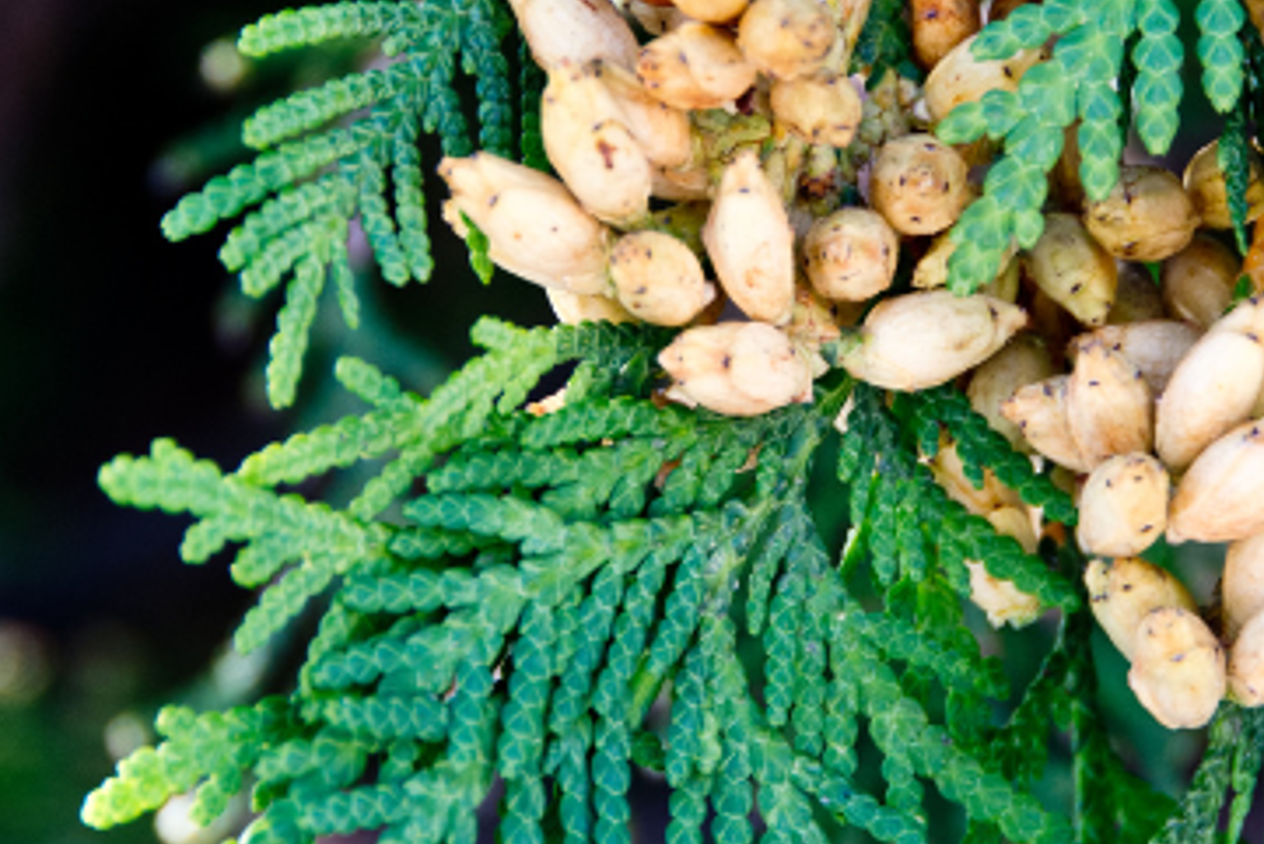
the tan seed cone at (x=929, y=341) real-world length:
1.0 cm.
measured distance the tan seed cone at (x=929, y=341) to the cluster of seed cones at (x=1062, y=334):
1.2 cm.
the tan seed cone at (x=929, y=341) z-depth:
16.0 cm.
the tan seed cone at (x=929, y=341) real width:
0.5 cm.
